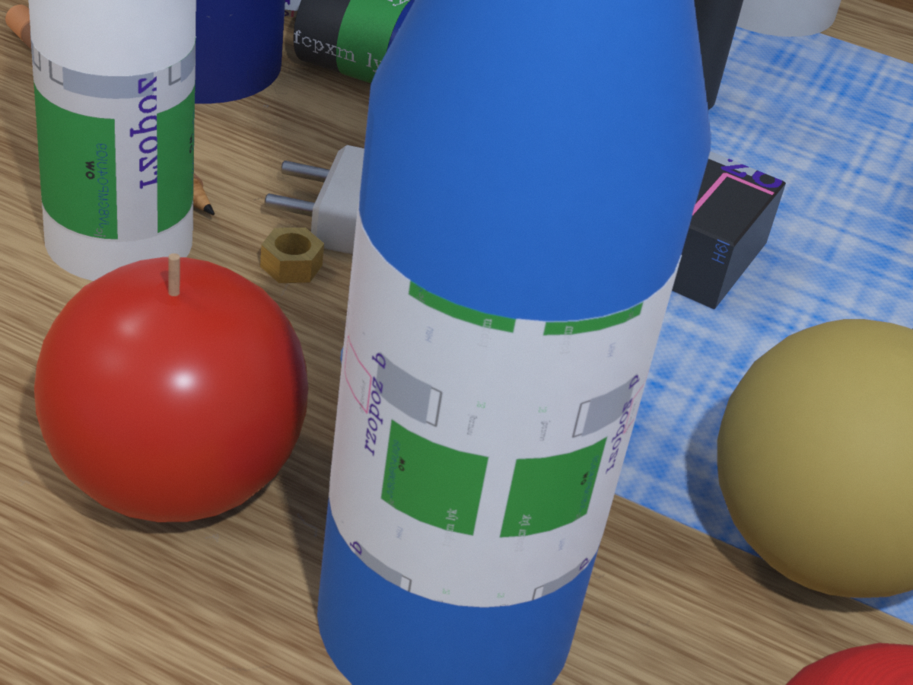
> whats closer to the camera the ball at pixel 826,457 or the nut at pixel 291,255
The ball.
> whats closer to the camera the spot at pixel 23,409 or the spot at pixel 501,269
The spot at pixel 501,269.
> whats closer to the camera the spot at pixel 326,196 or the spot at pixel 911,355
The spot at pixel 911,355.
> whats closer to the camera the spot at pixel 4,80 or the spot at pixel 663,220
The spot at pixel 663,220.
> What is the distance between the ball at pixel 826,457 and the spot at pixel 4,80, measured point to point? Roughly is fine.
311 mm.
> How far are the nut at pixel 291,255 and the spot at pixel 501,269 from each other? Roughly is fine.
194 mm.
> How far is the spot at pixel 326,196 located from the spot at pixel 23,409? Roughly is fine.
112 mm.
> What's the depth of the spot at pixel 423,625 in this frame? Roughly is fine.
302 mm.
